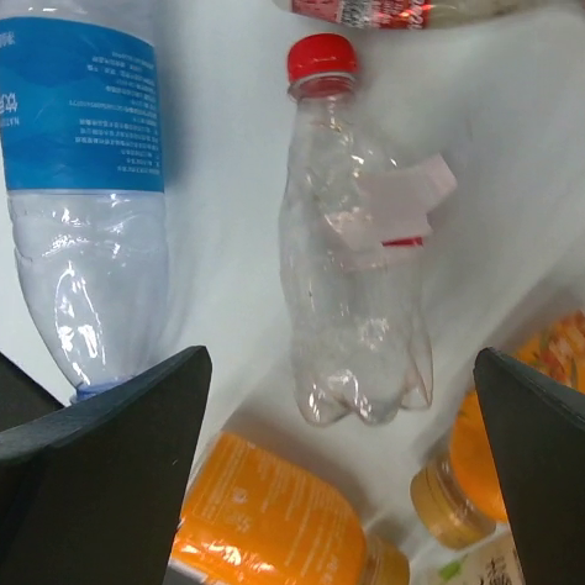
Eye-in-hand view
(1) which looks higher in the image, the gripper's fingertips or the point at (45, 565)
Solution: The gripper's fingertips
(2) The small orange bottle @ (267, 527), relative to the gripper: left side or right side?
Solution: Left
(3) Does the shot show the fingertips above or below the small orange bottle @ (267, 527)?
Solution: Above
